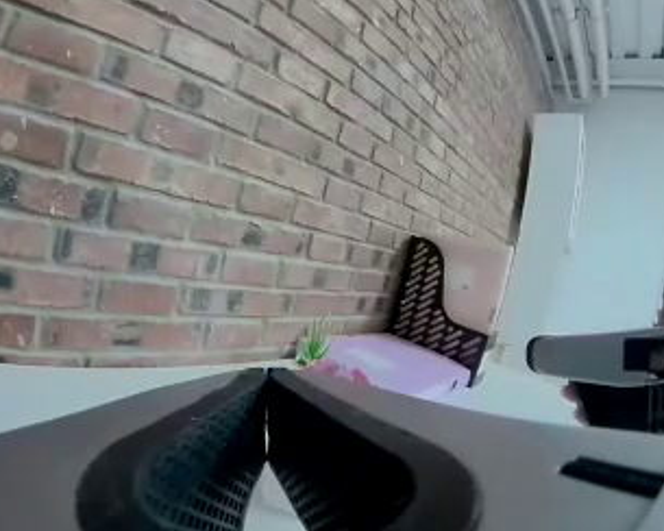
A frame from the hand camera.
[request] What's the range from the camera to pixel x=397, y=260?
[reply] 35.8 inches or so.
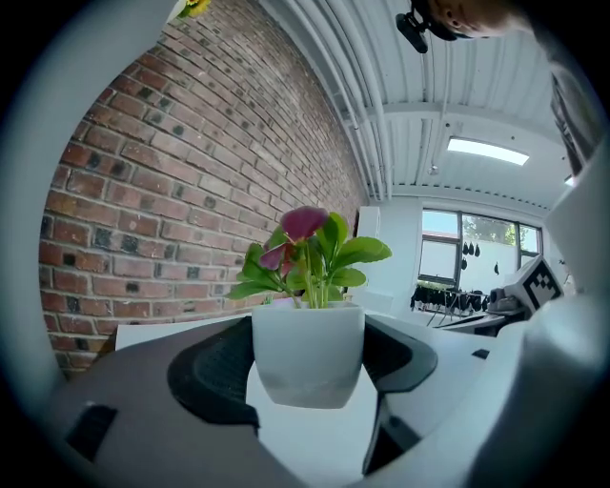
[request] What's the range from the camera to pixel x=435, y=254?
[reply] 98.1 inches or so.
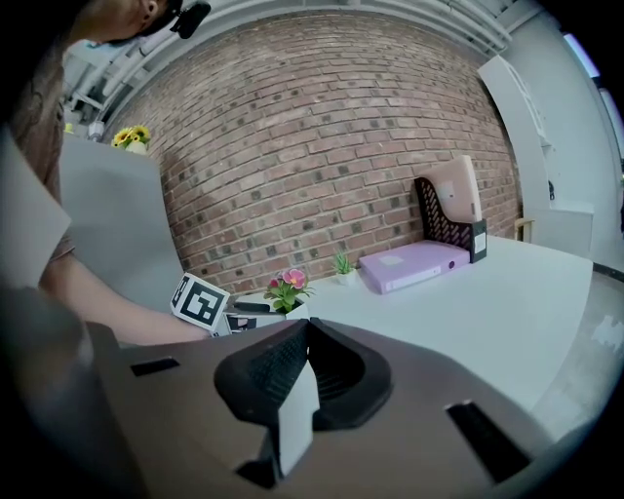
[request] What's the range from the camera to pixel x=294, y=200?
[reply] 22.2 inches or so.
